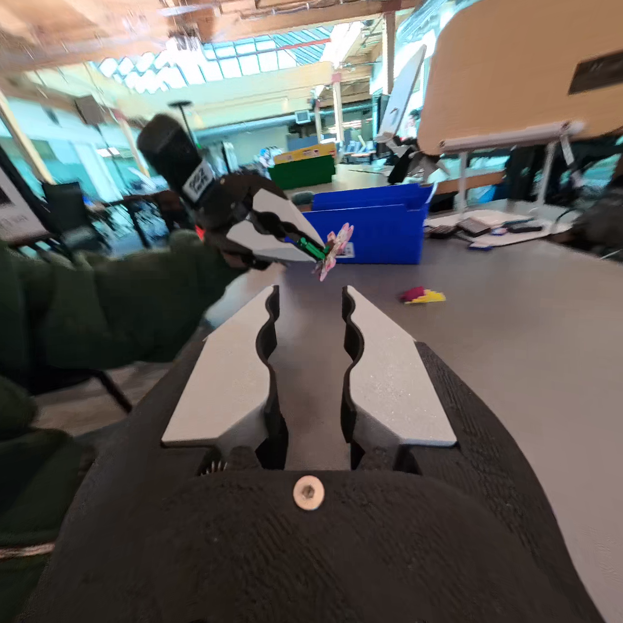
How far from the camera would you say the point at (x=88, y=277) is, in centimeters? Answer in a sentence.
Relative to the camera, the point at (x=88, y=277) sits at a depth of 33.1 centimeters.
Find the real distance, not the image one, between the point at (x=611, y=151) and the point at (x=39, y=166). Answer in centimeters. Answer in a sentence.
In the real scene, the point at (x=611, y=151) and the point at (x=39, y=166) are separated by 776.8 centimeters, point to point.
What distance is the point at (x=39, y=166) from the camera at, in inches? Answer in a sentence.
From the lens, the point at (x=39, y=166) is about 192.8 inches away.
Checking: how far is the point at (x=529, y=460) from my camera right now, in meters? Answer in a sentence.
The depth of the point at (x=529, y=460) is 0.168 meters.
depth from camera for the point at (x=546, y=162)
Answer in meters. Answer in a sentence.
In camera coordinates, the point at (x=546, y=162) has a depth of 0.455 meters.
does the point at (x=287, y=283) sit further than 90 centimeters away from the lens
No
